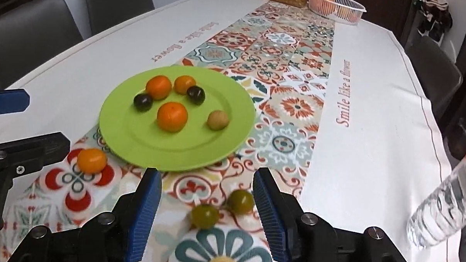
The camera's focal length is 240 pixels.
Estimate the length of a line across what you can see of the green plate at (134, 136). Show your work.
Real size: about 21.6 cm
Edges: (99, 118), (254, 118)
Apparent size = 254 - 99 = 155 px
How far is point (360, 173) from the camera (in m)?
0.269
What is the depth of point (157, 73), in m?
0.402
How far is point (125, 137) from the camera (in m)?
0.295
